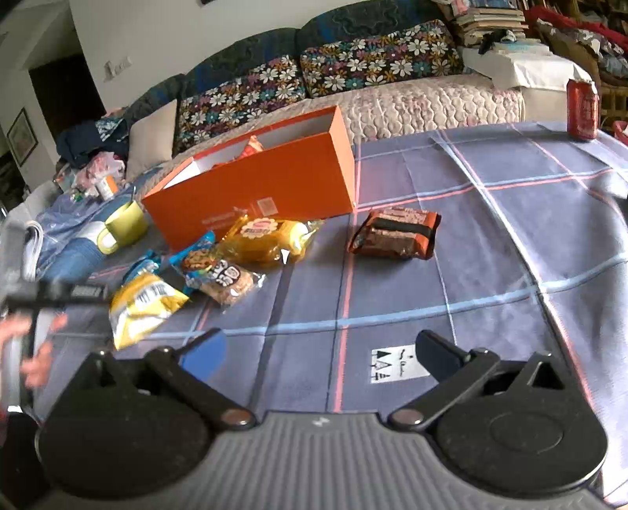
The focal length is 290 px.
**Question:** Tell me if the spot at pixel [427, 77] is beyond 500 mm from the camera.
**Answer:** Yes

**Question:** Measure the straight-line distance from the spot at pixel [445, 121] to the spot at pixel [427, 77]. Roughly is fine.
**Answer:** 481 mm

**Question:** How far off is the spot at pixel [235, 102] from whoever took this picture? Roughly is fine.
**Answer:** 1272 mm

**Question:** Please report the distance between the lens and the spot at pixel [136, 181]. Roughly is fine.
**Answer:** 1211 mm

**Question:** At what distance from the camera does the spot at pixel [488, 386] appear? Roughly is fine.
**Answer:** 73 mm

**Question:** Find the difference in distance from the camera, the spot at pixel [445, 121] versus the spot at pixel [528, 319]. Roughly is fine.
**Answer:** 591 mm

